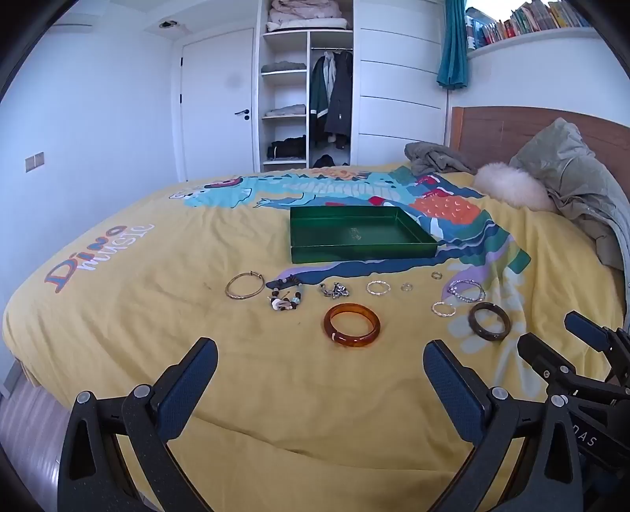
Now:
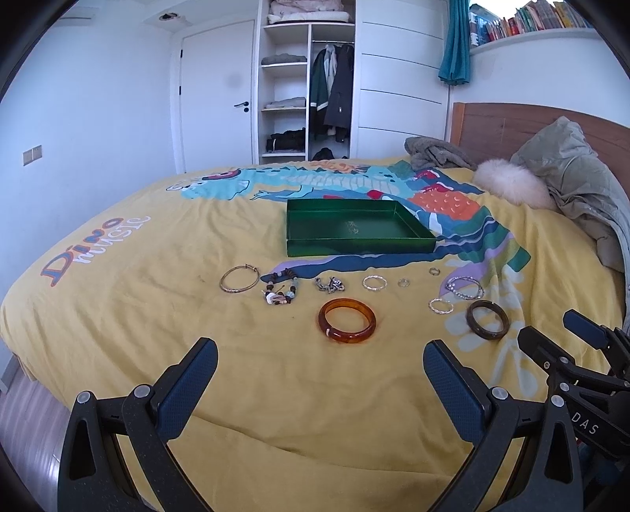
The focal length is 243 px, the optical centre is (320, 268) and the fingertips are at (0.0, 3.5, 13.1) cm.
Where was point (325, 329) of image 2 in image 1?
[331, 333]
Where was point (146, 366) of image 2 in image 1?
[152, 371]
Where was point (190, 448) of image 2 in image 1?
[196, 451]
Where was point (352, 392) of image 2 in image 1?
[357, 395]
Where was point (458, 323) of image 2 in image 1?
[461, 325]
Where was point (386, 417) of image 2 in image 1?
[392, 419]
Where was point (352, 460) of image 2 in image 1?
[359, 461]
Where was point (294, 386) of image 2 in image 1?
[300, 390]
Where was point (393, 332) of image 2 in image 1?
[397, 336]
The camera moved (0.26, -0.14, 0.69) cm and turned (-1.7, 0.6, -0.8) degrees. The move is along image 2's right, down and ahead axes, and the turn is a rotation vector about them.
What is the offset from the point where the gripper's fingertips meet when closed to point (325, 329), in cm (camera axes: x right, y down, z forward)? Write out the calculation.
Match in image 1: (331, 333)
Lens distortion: small
With the camera's turn undone = (331, 333) rotated by (1.7, -0.6, 0.8) degrees = (328, 325)
Shift in y = 325 − 329 = -4 px, too small to triangulate
Estimated depth ≈ 30.0 cm
Right of the camera ≈ 0.6 cm
Down from the camera ≈ 7.7 cm
From the fingertips = (right, down, depth) − fingertips = (0.6, 7.7, 30.0) − (0.0, 3.5, 13.1) = (0.6, 4.2, 16.9) cm
Between the fingers? no
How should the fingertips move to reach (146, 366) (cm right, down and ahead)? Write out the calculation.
Match in image 1: (152, 371)
Lens distortion: too large to triangulate
Estimated depth ≈ 23.0 cm
Right of the camera ≈ -22.0 cm
Down from the camera ≈ 12.4 cm
From the fingertips = (right, down, depth) − fingertips = (-22.0, 12.4, 23.0) − (0.0, 3.5, 13.1) = (-22.0, 8.9, 9.9) cm
Between the fingers? no
